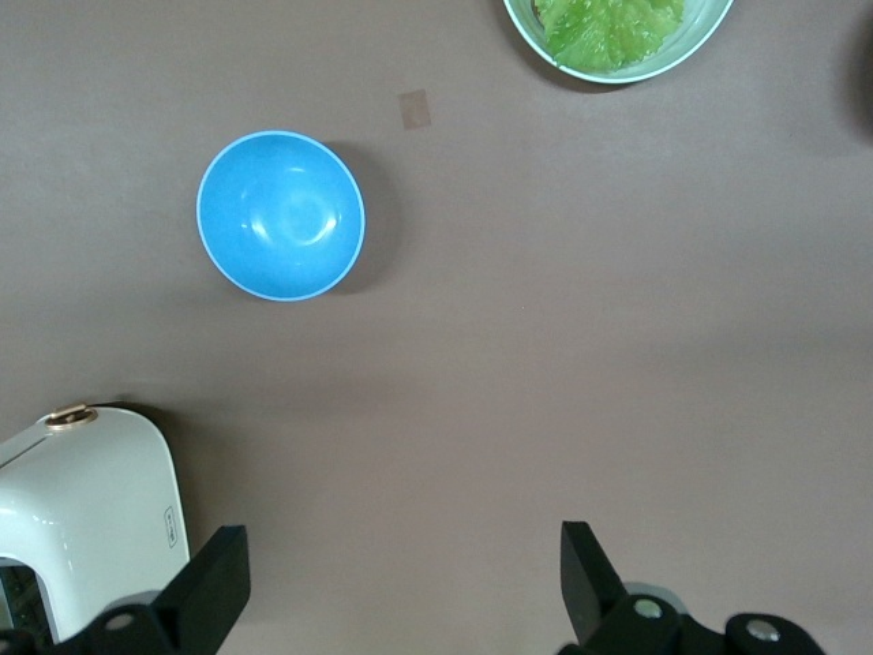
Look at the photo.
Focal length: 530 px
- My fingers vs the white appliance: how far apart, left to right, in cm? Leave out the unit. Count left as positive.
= 26.4
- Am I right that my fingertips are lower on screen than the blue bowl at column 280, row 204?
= yes
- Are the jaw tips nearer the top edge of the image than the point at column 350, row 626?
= yes
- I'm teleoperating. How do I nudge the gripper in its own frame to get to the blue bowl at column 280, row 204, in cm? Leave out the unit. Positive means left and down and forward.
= 13.3, -15.0, 32.0
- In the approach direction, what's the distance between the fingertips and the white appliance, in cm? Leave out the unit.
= 23.8
